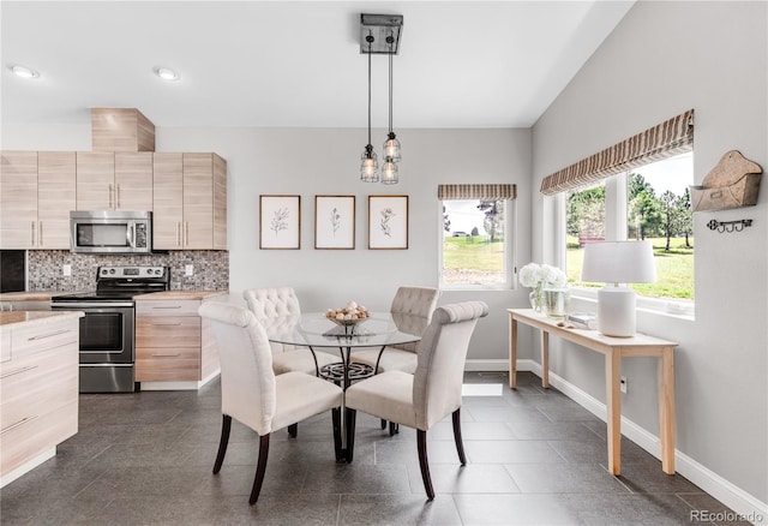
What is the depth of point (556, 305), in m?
3.139
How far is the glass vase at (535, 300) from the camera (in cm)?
334.2
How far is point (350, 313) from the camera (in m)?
2.449
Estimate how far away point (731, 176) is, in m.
1.795
